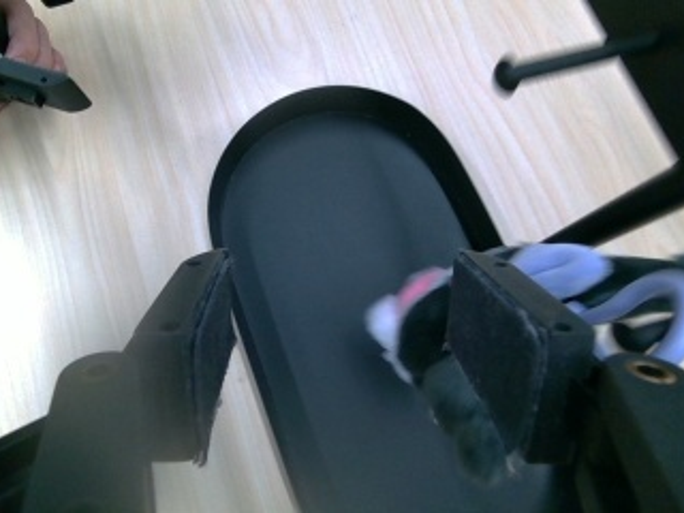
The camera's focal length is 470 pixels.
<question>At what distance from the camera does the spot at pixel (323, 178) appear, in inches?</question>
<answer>11.8 inches</answer>
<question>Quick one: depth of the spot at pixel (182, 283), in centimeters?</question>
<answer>8.6 centimeters</answer>
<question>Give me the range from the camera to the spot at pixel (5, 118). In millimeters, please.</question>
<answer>298 millimeters</answer>
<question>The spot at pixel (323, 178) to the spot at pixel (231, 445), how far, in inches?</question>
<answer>6.7 inches</answer>
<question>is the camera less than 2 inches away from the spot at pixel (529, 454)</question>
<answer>no</answer>
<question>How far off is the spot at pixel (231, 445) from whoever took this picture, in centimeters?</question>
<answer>26.1 centimeters</answer>
